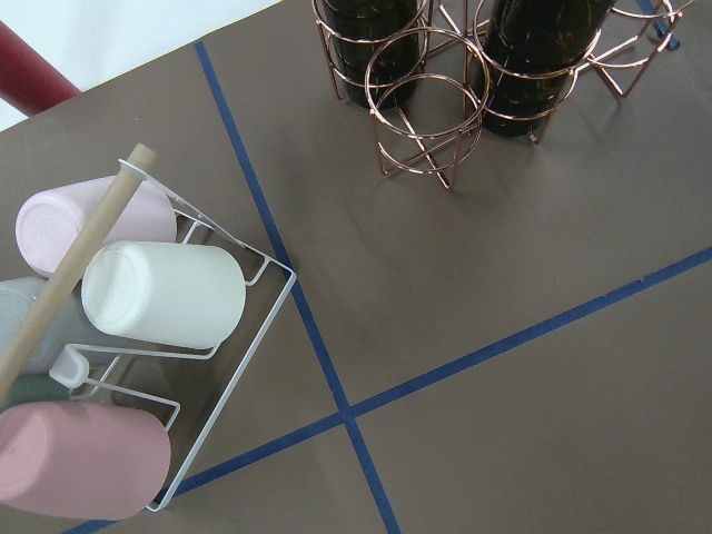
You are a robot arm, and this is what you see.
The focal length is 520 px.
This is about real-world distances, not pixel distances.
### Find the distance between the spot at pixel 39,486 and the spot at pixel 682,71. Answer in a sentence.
My estimate is 58.4 cm.

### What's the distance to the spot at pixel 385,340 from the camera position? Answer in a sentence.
That's 44.1 cm.

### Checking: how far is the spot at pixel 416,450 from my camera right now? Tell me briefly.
Roughly 41.9 cm from the viewpoint.

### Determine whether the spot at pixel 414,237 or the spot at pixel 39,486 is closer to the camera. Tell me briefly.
The spot at pixel 39,486, I think.

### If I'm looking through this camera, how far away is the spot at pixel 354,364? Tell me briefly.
44.0 cm, roughly.

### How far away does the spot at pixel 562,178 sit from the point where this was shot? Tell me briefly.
45.3 cm.

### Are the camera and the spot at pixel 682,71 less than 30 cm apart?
No.

